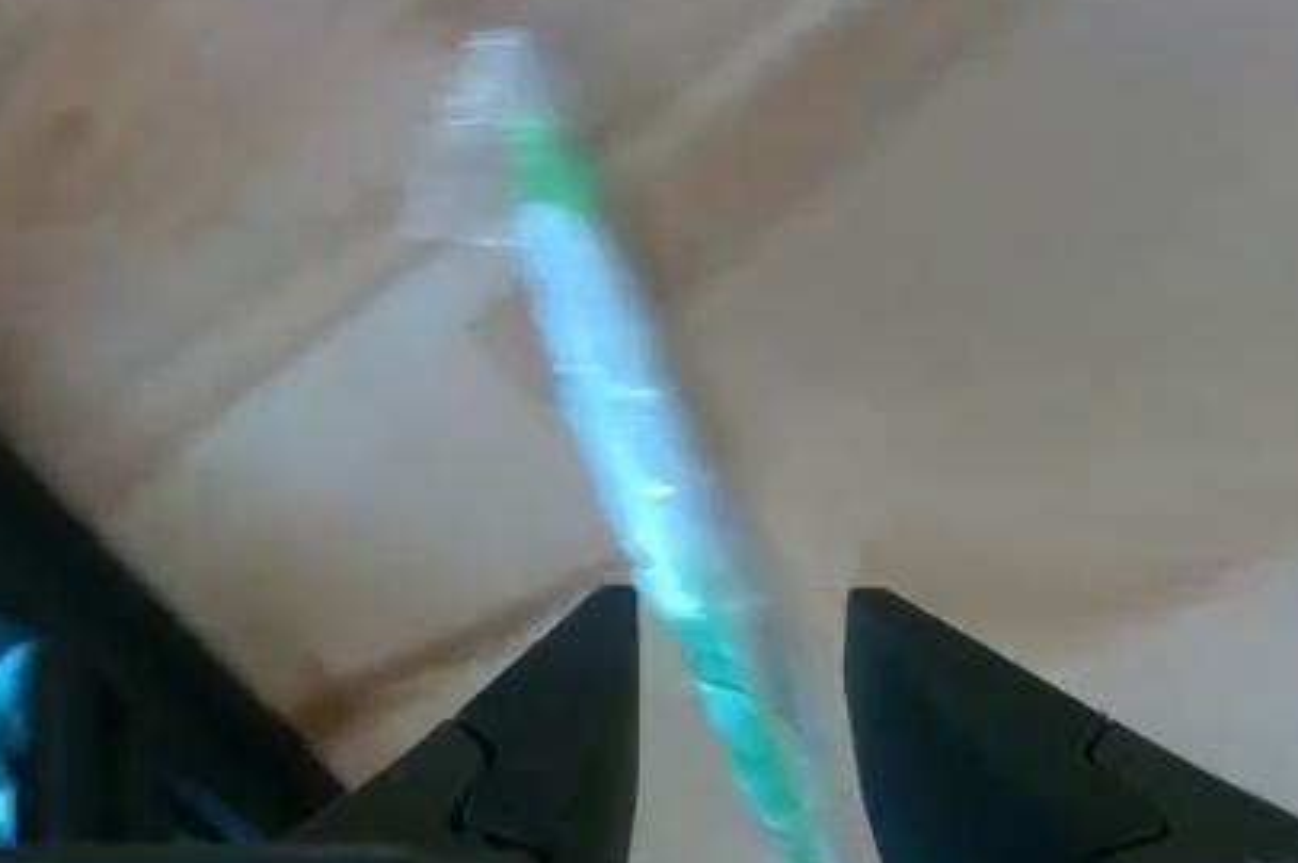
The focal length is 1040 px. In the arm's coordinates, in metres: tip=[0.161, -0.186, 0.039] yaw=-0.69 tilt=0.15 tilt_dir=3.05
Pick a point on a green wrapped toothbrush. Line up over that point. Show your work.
Green wrapped toothbrush: at (647, 484)
Going straight down, the gripper lands at: (747, 463)
Offset right in the picture: about -0.015 m
Offset up in the picture: about -0.004 m
Picture right, in the arm's axes = (cos(yaw), sin(yaw)) = (cos(-0.69), sin(-0.69)) = (0.771, -0.637)
Picture up, in the arm's axes = (-sin(yaw), cos(yaw)) = (0.637, 0.771)
Move = offset right * picture right + offset up * picture up = -0.015 * (0.771, -0.637) + (-0.004) * (0.637, 0.771) = (-0.014, 0.006) m
Goal = tip + move = (0.161, -0.186) + (-0.014, 0.006) = (0.147, -0.180) m
Length of the move = sqrt((-0.014)^2 + 0.006^2) = 0.015 m
Lined up to begin with (within 0.02 m)? 0.015 < 0.02, so yes
